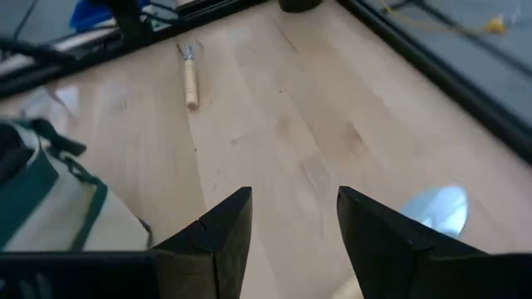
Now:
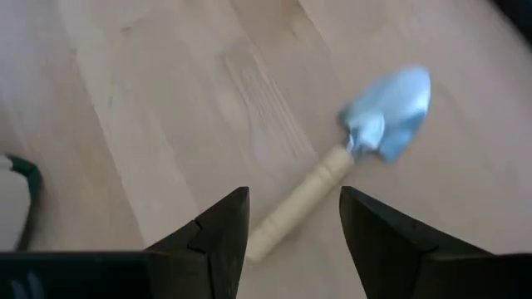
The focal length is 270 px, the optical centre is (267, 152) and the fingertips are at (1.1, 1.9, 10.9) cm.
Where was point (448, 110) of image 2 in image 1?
[485, 221]
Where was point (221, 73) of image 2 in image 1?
[300, 175]
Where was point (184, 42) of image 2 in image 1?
[274, 153]
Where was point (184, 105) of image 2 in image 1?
[270, 194]
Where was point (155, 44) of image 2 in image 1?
[254, 152]
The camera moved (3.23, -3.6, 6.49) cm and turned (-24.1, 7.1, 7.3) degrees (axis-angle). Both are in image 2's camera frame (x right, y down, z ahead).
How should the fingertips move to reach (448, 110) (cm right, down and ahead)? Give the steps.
Same point in image 1: (485, 221)
Lens distortion: small
With the camera's turn undone = (485, 221) rotated by (24.1, -7.1, -7.3) degrees = (434, 81)
Shift in y = 81 - 110 = -29 px
Pixels from centre = 81 - 152 = -71 px
Depth = (focal length × move down - pixels from centre × move ahead) / shift = (270 × (-3.6) - (-71) × 6.49) / (-29) = (-972 - (-460.79)) / (-29) = -511.21 / (-29) = 17.6 cm
Right of the camera = (x - centre x) × depth / focal length = (448 - 267) × 17.6 / 270 = 11.8 cm
Down from the camera = (y - centre y) × depth / focal length = (110 - 152) × 17.6 / 270 = -2.7 cm
Offset = (right, down, depth) - fingertips = (11.8, -2.7, 17.6) - (1.1, 1.9, 10.9) = (10.7, -4.6, 6.7) cm
Between the fingers? no
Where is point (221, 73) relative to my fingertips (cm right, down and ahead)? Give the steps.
Same point in image 1: (300, 175)
Lens distortion: small
With the camera's turn undone = (300, 175) rotated by (24.1, -7.1, -7.3) degrees = (262, 56)
Shift in x = 262 - 221 = 41 px
Pixels from centre = 262 - 267 = -5 px
Depth = (focal length × move right - pixels from centre × move ahead) / shift = (270 × 3.23 - (-5) × 6.49) / 41 = (872.1 - (-32.45)) / 41 = 904.55 / 41 = 22.1 cm
Right of the camera = (x - centre x) × depth / focal length = (221 - 267) × 22.1 / 270 = -3.8 cm
Down from the camera = (y - centre y) × depth / focal length = (73 - 152) × 22.1 / 270 = -6.5 cm
Offset = (right, down, depth) - fingertips = (-3.8, -6.5, 22.1) - (1.1, 1.9, 10.9) = (-4.9, -8.4, 11.2) cm
Between the fingers? no
